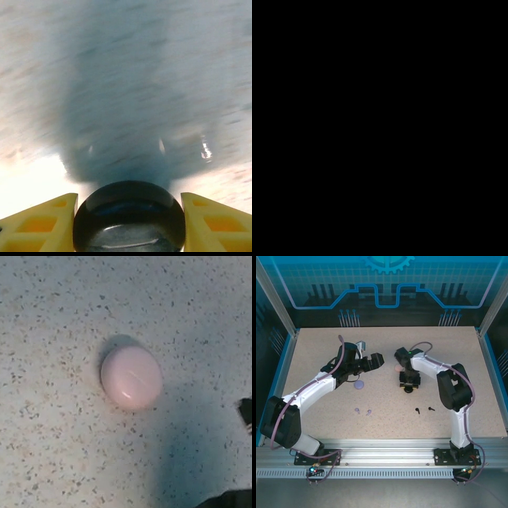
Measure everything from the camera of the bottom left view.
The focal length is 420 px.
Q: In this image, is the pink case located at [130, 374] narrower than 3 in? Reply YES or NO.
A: YES.
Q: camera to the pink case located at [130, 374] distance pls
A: 30.0 cm.
